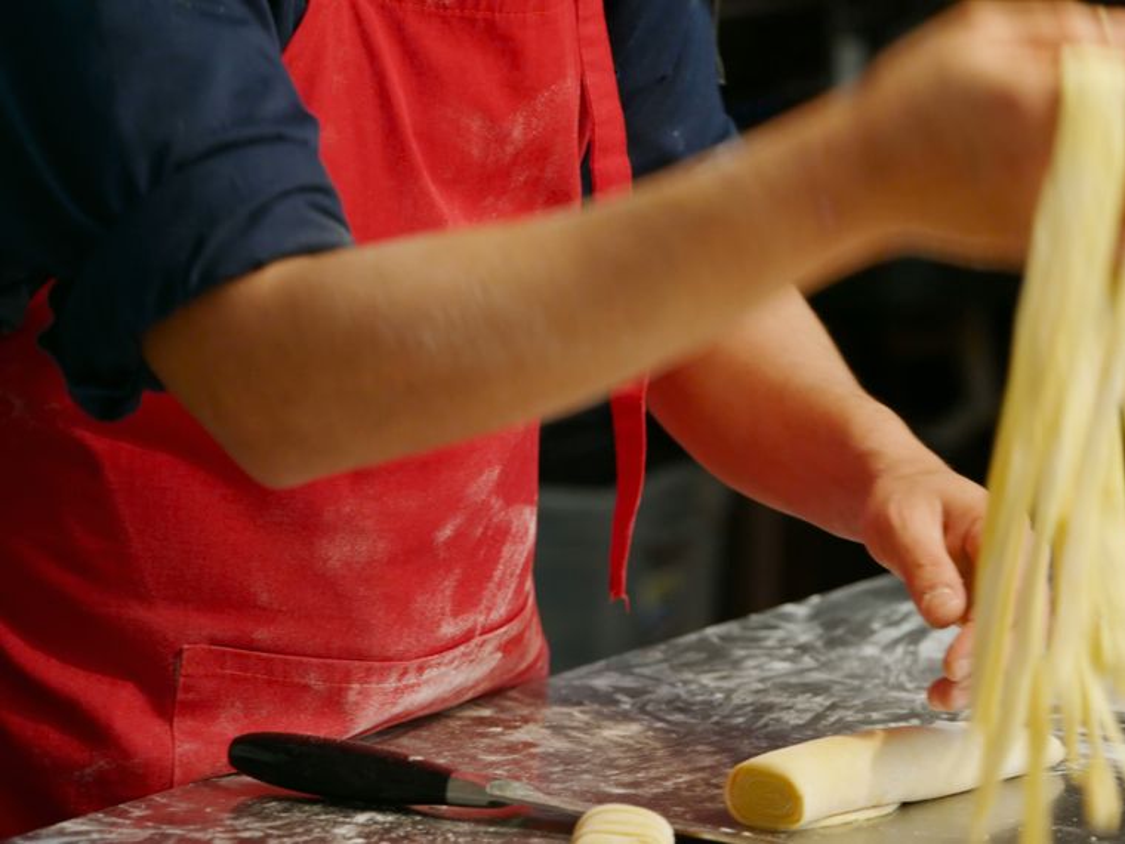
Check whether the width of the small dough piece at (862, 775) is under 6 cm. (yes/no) yes
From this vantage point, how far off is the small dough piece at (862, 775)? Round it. approximately 120 cm
